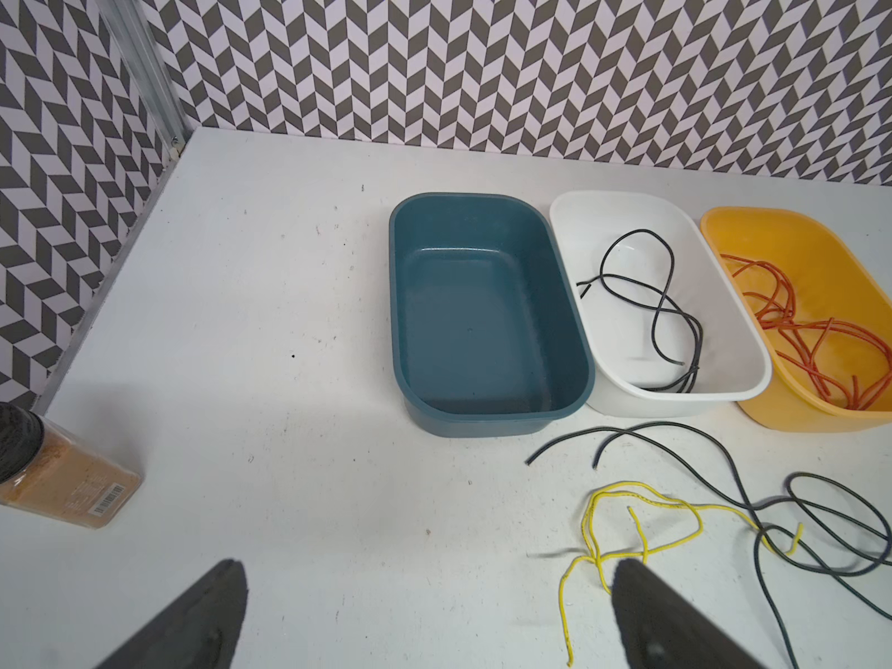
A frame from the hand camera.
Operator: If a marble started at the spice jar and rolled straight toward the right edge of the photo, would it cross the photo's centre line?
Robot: yes
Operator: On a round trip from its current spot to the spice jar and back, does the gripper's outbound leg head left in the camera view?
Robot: yes
